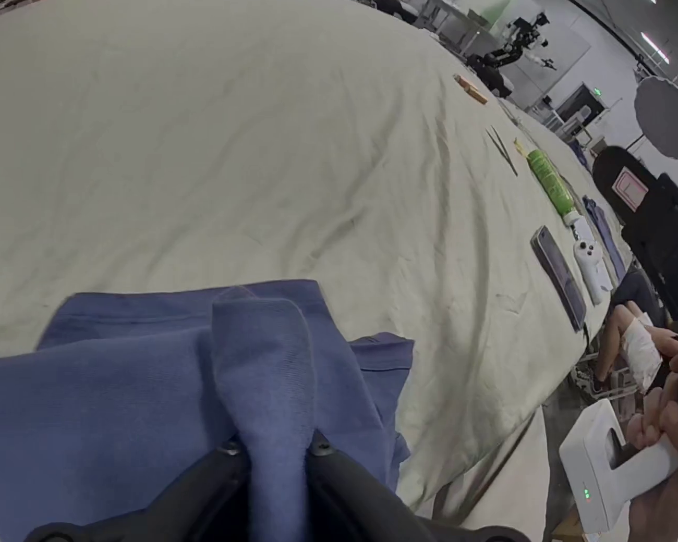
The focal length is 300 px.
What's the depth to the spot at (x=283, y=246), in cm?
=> Roughly 20.3 cm
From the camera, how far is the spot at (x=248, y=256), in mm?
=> Roughly 189 mm
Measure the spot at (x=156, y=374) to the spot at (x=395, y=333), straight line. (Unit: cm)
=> Roughly 16.6 cm
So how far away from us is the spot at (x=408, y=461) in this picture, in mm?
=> Roughly 180 mm
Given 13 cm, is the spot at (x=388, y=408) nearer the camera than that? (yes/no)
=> No
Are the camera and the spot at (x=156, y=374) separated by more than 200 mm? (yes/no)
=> No
